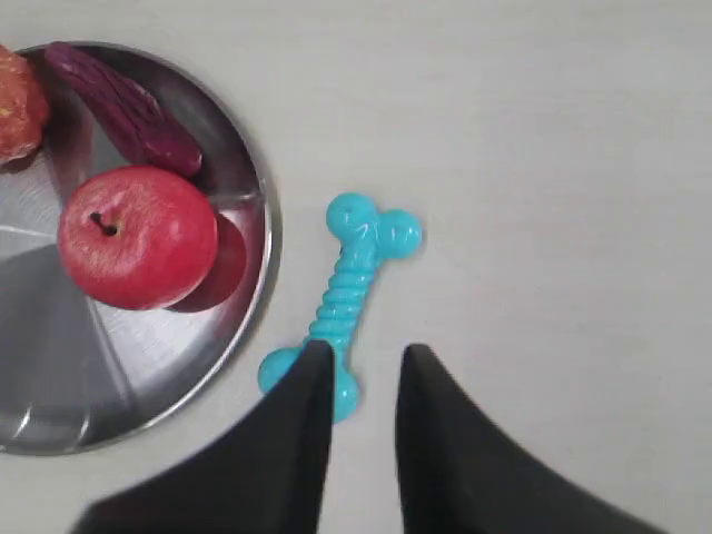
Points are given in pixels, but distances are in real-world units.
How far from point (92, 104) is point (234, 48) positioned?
0.326 ft

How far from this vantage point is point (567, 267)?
341mm

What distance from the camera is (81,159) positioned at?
368 mm

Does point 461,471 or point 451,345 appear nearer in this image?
point 461,471

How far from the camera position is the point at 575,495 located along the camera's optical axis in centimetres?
6.5

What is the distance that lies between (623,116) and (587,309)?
0.420ft

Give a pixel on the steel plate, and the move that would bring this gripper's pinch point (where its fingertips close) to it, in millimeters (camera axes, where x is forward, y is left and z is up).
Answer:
[213, 346], offset (218, 89, -29)

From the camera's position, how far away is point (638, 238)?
0.34 metres

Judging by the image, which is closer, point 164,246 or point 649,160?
point 164,246

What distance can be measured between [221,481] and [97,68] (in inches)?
13.51

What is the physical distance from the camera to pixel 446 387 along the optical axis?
96mm

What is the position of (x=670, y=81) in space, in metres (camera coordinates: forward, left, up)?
(0.359, -0.204, 0.105)

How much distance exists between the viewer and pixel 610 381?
328 mm

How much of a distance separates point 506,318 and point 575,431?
0.244 feet

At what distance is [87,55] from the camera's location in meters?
0.35

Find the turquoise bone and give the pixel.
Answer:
(343,289)

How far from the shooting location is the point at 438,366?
0.342 feet

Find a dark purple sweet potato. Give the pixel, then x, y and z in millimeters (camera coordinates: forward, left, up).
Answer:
(126, 106), at (342, 141, 85)

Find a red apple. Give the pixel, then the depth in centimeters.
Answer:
(139, 236), 28.6 centimeters

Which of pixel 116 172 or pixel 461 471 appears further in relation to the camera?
pixel 116 172

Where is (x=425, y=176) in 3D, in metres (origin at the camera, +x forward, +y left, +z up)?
(0.356, -0.046, 0.044)
